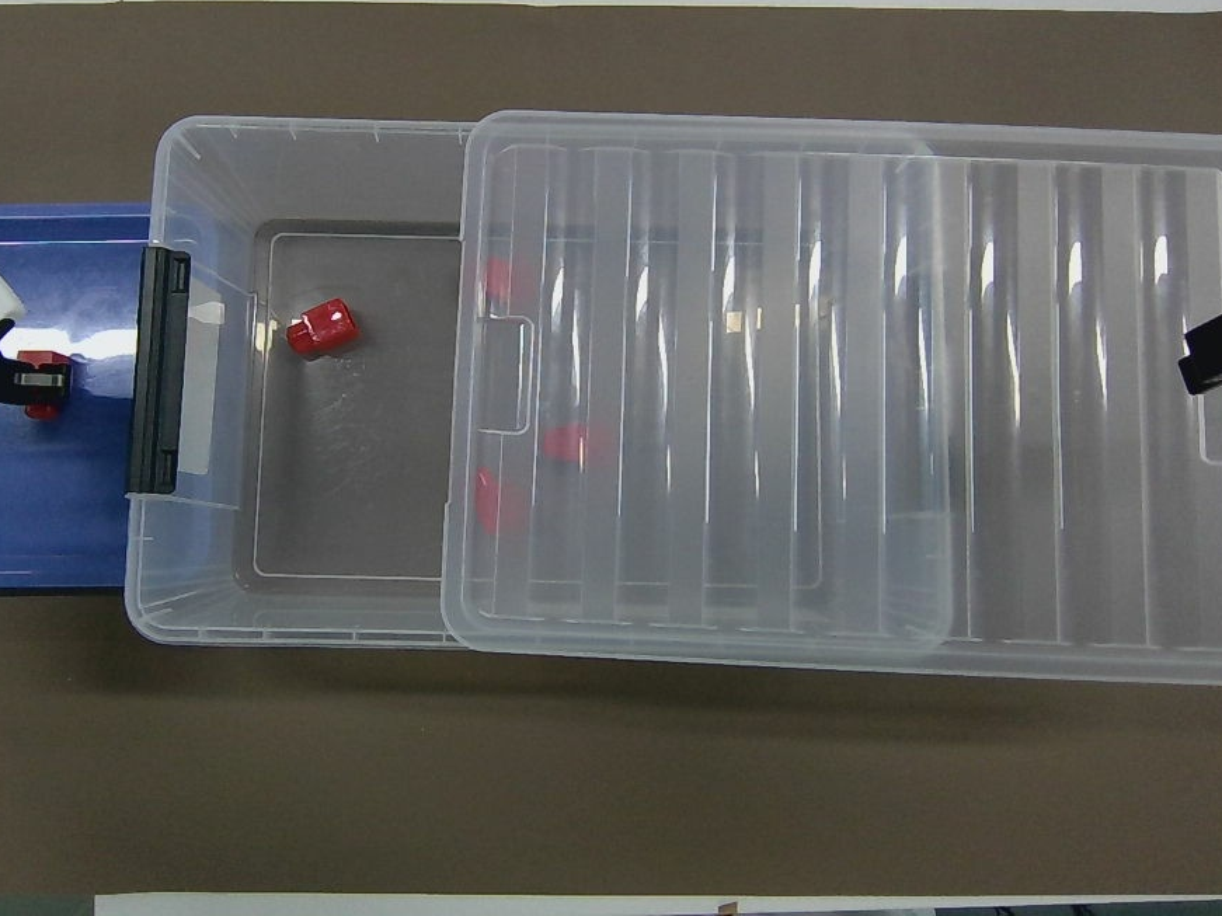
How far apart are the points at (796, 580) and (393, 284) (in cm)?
43.7
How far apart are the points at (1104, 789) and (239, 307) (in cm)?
86.0
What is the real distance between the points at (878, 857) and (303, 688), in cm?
51.1
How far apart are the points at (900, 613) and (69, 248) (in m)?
0.760
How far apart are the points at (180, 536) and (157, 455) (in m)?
0.175
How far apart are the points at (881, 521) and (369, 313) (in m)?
0.467
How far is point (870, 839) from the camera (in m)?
0.815
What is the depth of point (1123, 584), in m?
0.657
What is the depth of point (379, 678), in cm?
83.3
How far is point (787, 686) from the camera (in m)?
0.835
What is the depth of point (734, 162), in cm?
70.0
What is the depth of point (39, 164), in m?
0.882
